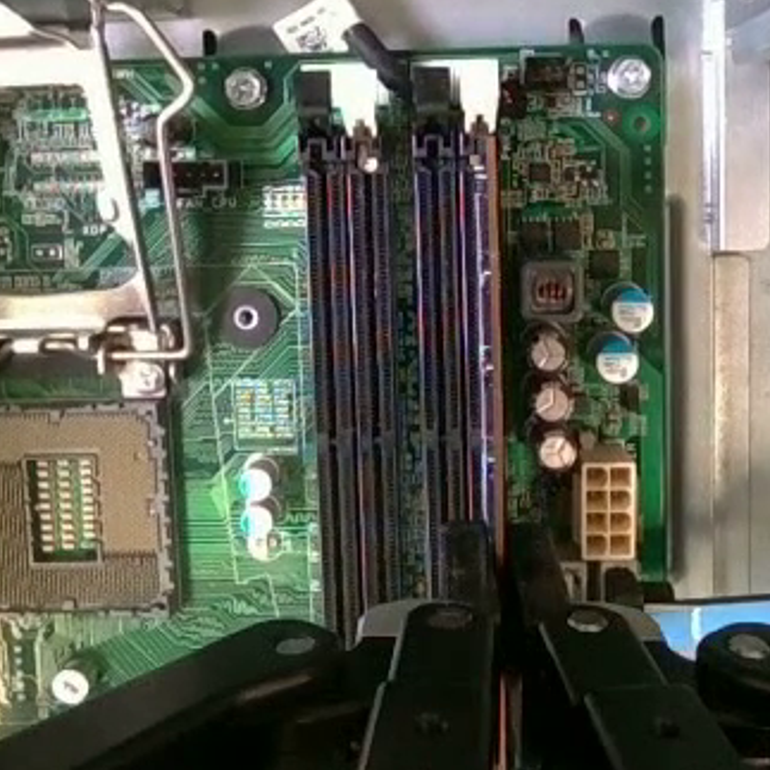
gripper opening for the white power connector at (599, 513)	0.011 metres.
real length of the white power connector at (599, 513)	0.020 metres.
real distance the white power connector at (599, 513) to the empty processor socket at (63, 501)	0.105 metres.
